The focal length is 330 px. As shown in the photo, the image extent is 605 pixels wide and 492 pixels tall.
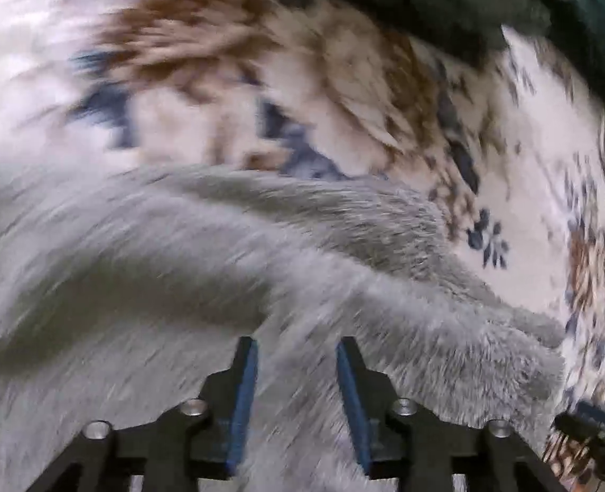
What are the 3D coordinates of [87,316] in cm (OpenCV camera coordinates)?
(-12.1, 3.9, 15.1)

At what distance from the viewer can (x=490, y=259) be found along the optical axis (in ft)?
0.927

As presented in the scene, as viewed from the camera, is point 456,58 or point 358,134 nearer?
point 358,134

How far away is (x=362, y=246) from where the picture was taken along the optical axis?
212 mm

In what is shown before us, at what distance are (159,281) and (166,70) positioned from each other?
15.7 cm

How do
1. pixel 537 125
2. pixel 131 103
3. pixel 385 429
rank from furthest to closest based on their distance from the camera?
pixel 537 125
pixel 131 103
pixel 385 429

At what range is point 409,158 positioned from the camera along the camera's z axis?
0.263 m

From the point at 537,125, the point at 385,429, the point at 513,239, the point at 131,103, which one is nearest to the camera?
the point at 385,429

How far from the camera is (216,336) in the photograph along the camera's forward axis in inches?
6.76

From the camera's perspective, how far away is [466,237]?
10.81 inches

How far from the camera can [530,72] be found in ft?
1.308

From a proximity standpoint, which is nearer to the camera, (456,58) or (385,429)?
(385,429)

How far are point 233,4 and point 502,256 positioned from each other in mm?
357

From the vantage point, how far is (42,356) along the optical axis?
0.135 m

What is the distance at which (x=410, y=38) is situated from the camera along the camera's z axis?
29.8 cm

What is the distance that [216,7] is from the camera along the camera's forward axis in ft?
0.728

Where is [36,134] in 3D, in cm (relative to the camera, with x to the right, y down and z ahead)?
(-18.8, -8.2, 16.2)

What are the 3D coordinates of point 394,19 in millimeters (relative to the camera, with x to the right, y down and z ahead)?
(105, -255, 288)

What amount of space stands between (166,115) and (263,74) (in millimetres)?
82

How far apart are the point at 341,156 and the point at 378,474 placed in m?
0.214

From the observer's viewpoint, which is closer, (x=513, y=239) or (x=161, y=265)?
(x=161, y=265)

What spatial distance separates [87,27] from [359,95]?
24.6 cm

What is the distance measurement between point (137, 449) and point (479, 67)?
1.607 feet
